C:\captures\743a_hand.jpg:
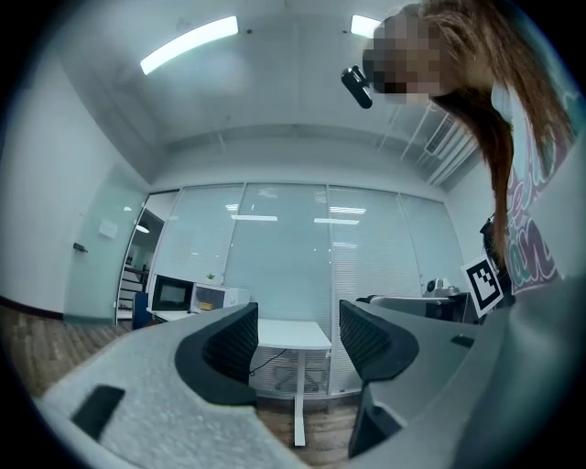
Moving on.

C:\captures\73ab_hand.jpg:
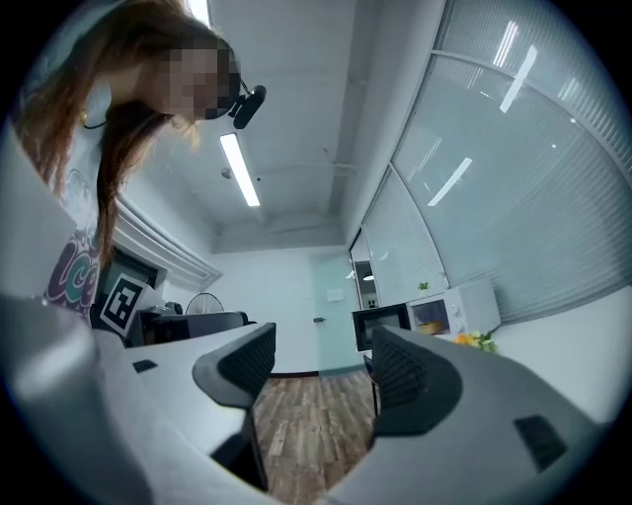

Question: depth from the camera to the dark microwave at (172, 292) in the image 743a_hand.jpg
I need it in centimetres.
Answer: 74

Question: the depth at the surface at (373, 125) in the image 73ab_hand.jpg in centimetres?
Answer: 141

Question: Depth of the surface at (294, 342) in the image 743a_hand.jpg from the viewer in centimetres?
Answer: 59

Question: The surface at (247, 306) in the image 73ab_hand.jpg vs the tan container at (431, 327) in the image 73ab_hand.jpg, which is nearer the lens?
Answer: tan container at (431, 327) in the image 73ab_hand.jpg

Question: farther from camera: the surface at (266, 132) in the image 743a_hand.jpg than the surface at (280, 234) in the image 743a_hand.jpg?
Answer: yes

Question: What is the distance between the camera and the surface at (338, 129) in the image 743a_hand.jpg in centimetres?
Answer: 197

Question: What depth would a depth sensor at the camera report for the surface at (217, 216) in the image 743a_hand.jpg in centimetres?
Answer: 154

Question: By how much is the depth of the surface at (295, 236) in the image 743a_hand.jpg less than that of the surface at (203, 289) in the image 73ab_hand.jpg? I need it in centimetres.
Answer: 122

